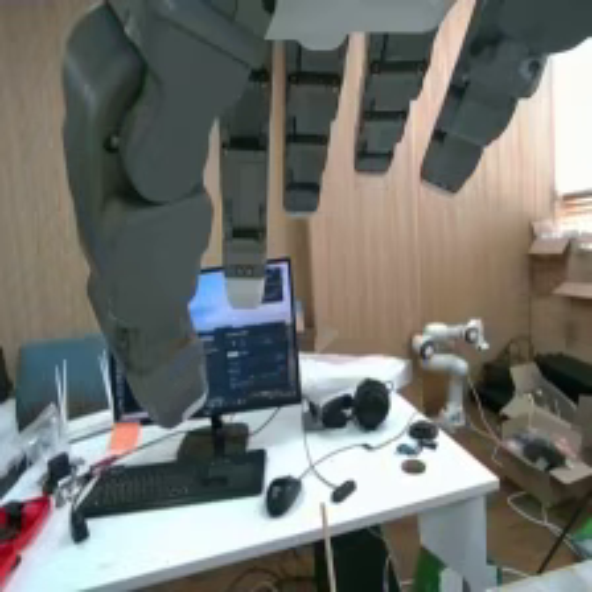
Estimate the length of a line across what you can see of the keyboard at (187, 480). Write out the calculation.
True size ≈ 42.6 cm
Endpoints: (91, 493), (262, 471)
Apparent size = √((262 − 91)² + (493 − 471)²) = 172 px
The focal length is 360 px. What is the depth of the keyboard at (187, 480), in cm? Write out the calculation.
Distance from the camera = focal length × true size / apparent size = 360 × 42.6 / 172 = 89.2 cm
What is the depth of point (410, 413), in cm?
112.2
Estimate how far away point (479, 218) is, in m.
2.920
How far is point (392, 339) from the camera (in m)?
2.728
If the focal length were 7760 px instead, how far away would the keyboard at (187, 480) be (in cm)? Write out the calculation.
Distance from the camera = focal length × true size / apparent size = 7760 × 42.6 / 172 = 1922.0 cm
